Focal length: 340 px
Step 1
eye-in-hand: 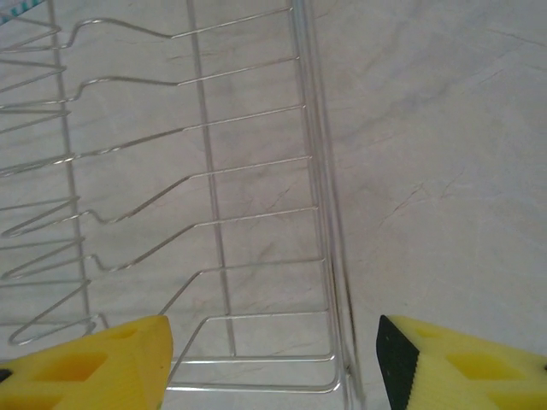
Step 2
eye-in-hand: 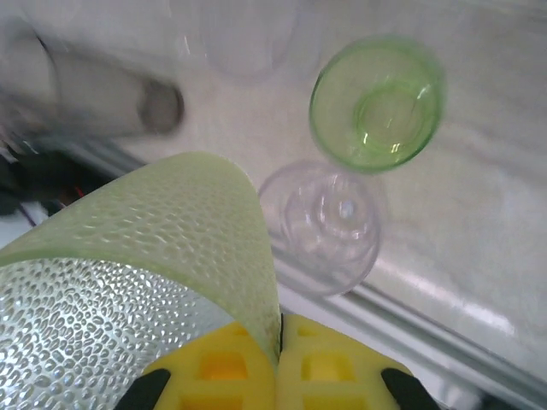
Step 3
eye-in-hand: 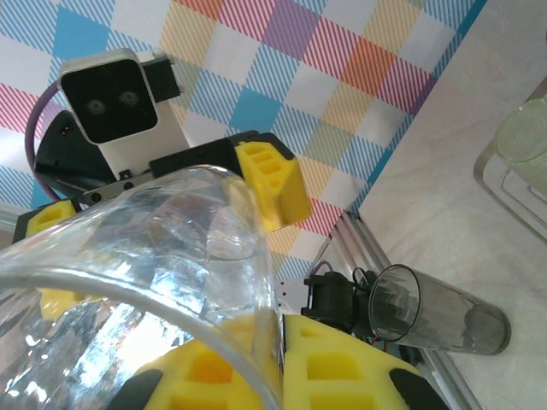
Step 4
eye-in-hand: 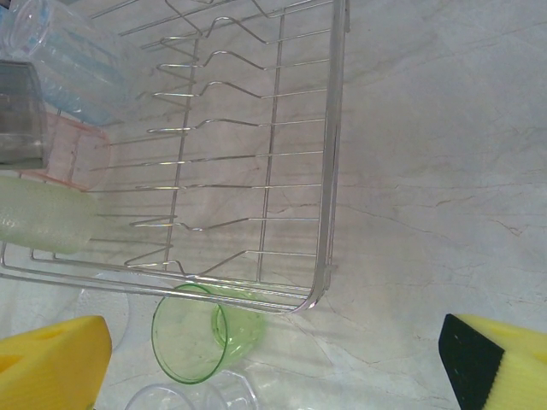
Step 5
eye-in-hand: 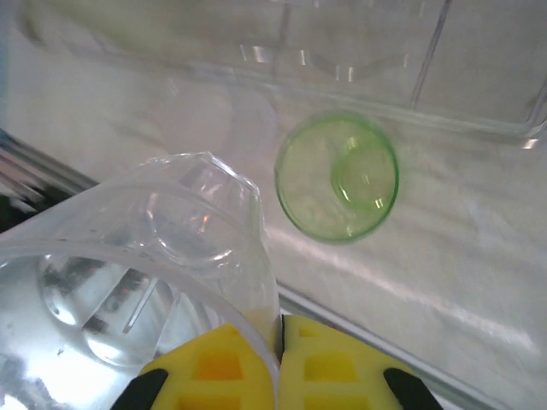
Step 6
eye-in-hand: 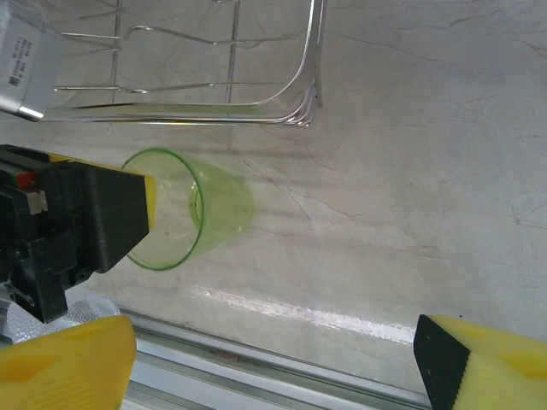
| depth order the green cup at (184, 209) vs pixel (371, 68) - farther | The green cup at (184, 209) |
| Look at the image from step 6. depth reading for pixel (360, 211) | 23.5 centimeters |
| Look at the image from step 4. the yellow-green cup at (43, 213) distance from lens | 35.4 centimeters |
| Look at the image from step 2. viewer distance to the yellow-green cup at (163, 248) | 7.3 centimeters |
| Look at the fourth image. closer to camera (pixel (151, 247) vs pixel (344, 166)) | Pixel (344, 166) |
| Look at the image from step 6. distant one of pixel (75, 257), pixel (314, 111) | Pixel (314, 111) |
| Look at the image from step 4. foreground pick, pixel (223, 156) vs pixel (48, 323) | Pixel (223, 156) |
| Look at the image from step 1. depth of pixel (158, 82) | 24.9 centimeters |
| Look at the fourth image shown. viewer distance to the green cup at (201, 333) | 33.9 centimeters |
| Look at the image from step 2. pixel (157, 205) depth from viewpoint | 8.6 centimeters |
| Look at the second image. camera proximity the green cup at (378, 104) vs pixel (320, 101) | Pixel (320, 101) |
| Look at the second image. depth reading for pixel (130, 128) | 38.8 centimeters |
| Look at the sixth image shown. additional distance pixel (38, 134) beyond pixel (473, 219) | 13.5 centimeters |
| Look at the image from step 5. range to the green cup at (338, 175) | 27.0 centimeters |
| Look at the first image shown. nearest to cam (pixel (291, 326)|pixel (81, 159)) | Pixel (291, 326) |
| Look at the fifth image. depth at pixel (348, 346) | 7.1 centimeters |
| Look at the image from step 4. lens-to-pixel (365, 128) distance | 30.6 centimeters |
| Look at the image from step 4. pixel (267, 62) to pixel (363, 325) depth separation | 9.4 centimeters |
